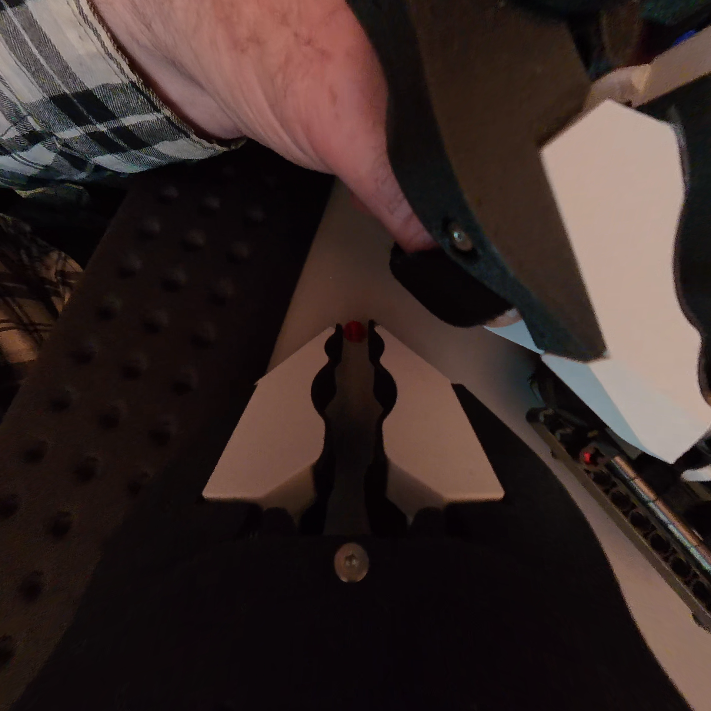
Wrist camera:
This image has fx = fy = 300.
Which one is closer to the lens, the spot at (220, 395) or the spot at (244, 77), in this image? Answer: the spot at (244, 77)
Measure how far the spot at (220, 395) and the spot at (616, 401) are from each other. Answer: 5.3 inches
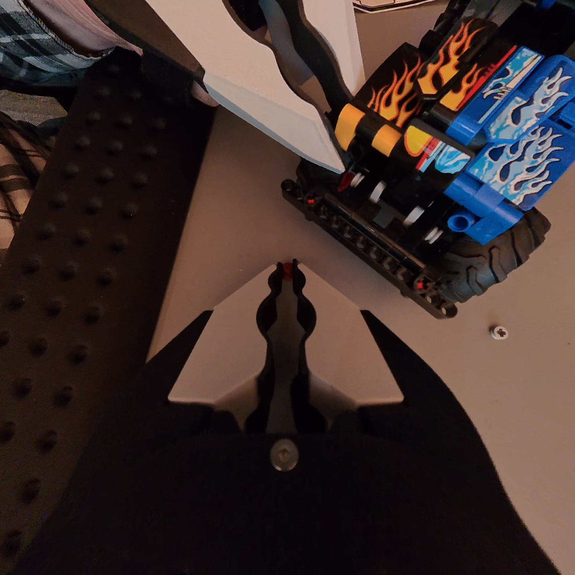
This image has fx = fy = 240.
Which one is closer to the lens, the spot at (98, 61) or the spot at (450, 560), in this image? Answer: the spot at (450, 560)
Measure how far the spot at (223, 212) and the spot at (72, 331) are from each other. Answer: 4.5 inches
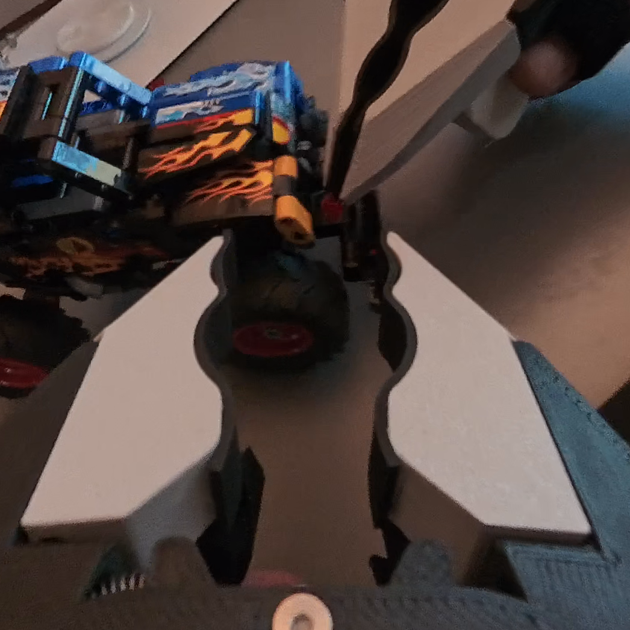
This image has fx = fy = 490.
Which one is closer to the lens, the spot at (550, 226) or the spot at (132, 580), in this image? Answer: the spot at (132, 580)
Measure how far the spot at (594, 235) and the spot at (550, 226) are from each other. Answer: 0.7 inches
